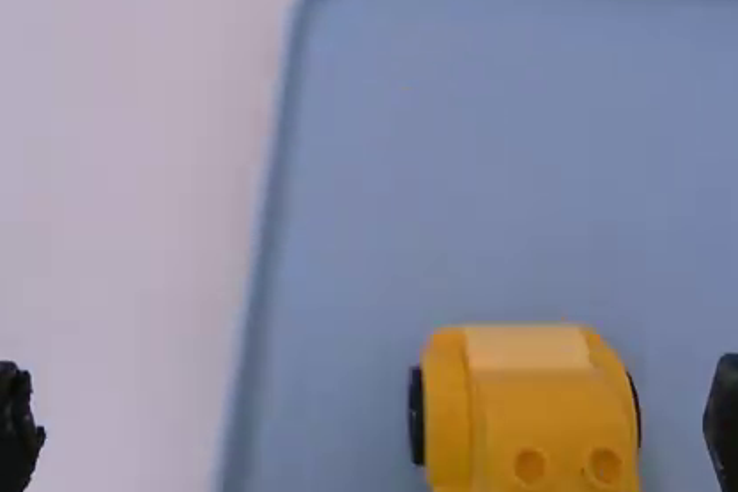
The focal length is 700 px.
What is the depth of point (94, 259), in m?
0.239
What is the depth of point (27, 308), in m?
0.232
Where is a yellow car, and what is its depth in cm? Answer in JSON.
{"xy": [530, 438], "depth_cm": 15.5}
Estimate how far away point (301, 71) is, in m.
0.270
